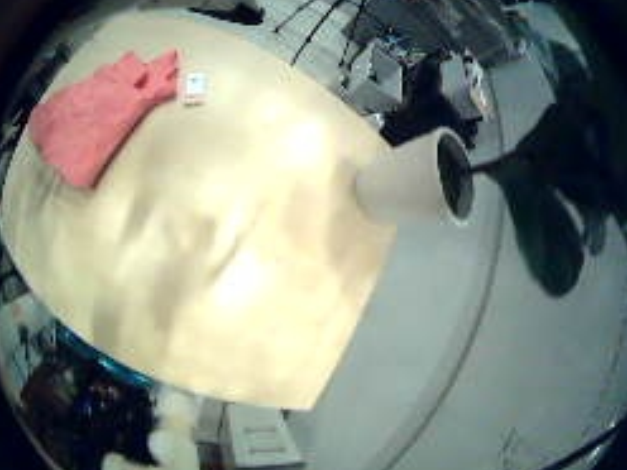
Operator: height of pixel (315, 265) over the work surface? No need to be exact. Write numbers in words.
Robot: Zero millimetres
